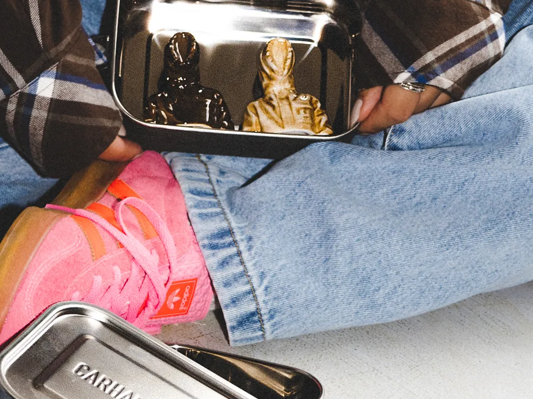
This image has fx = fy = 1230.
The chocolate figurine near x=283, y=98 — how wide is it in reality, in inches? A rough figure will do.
2 inches
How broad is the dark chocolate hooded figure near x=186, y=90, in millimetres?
56 millimetres
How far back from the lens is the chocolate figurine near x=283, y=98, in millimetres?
773 millimetres
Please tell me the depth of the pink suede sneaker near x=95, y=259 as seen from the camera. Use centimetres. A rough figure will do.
74 centimetres
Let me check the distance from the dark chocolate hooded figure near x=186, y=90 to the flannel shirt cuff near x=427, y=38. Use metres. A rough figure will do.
0.15 metres
